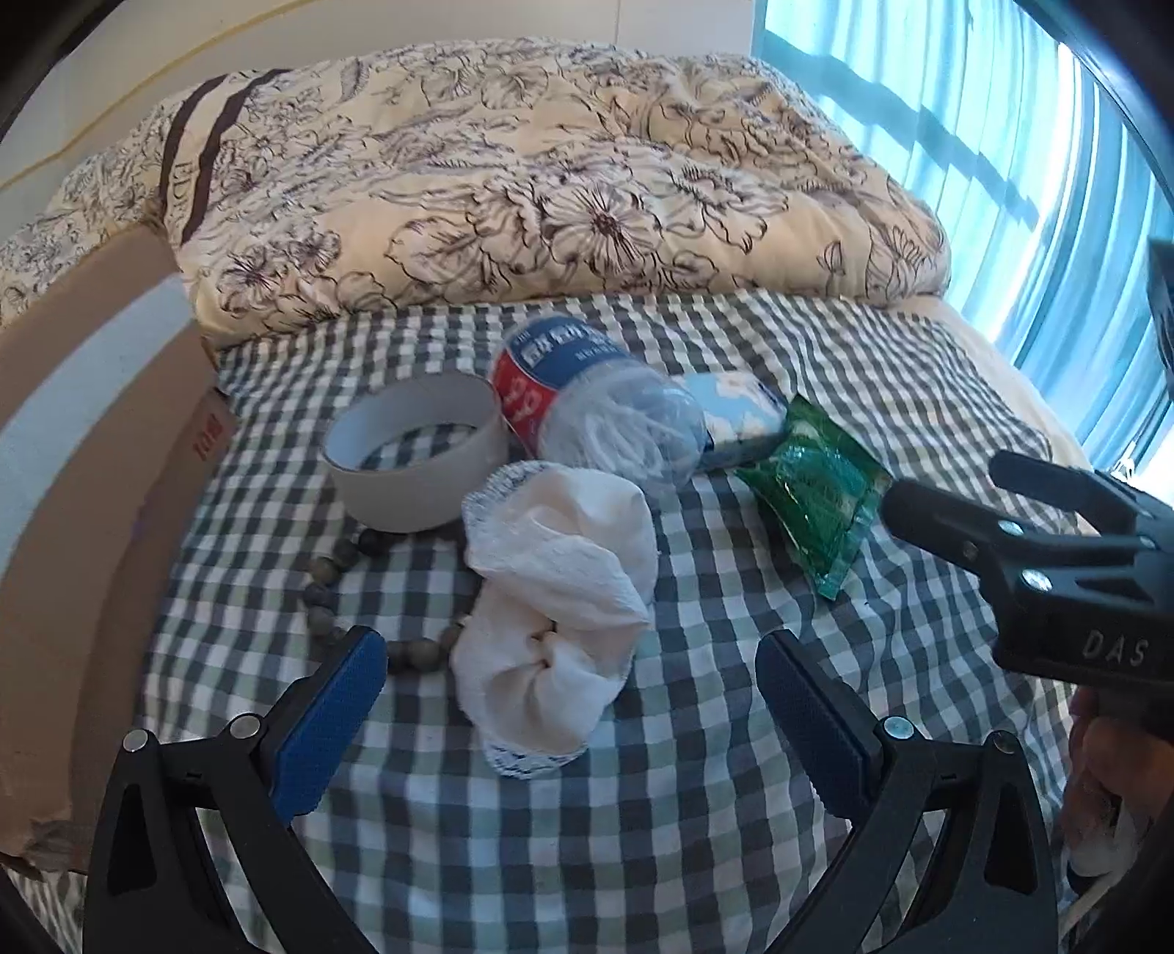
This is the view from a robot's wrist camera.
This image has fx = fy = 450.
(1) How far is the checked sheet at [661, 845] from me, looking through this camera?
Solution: 10.4 cm.
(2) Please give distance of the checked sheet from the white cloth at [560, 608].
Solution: 8.0 cm.
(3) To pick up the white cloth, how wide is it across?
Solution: 5.5 cm.
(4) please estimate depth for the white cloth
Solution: 12.7 cm.
